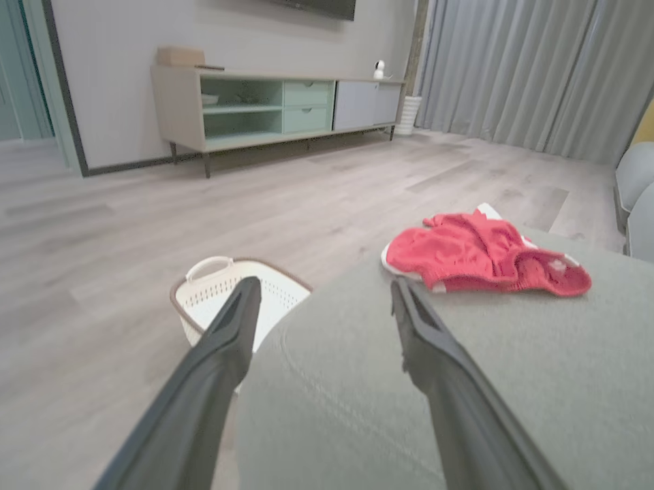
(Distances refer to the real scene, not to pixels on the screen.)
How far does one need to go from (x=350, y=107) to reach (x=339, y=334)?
2407 millimetres

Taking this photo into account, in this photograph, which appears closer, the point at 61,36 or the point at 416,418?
the point at 416,418

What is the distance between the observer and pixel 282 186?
5.805ft

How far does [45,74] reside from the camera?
1516mm

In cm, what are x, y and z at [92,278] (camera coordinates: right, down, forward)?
(-67.7, 9.7, 93.5)

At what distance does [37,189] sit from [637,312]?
205.7 cm

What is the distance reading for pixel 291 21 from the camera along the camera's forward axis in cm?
222.2

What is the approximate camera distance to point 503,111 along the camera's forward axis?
11.440ft

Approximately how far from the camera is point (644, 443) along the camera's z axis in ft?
0.70

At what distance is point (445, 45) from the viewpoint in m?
3.62

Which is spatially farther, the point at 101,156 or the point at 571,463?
the point at 101,156

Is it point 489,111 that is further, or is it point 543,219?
point 489,111

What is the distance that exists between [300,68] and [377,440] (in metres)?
2.61

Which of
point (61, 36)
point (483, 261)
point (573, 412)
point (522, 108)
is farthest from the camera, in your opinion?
point (522, 108)

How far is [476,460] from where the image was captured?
0.177 ft

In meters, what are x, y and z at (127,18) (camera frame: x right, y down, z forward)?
(-0.942, -1.074, 1.557)

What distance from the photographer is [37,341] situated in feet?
2.33

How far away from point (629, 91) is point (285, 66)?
9.674 ft

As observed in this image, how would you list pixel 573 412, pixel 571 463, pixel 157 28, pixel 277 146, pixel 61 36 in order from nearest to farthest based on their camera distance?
1. pixel 571 463
2. pixel 573 412
3. pixel 61 36
4. pixel 157 28
5. pixel 277 146

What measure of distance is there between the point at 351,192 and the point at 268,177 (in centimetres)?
47.9

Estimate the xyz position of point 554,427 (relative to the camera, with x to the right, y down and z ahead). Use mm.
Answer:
(164, 131, 228)

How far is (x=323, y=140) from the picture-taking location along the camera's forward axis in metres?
2.91

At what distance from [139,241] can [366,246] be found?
0.81m
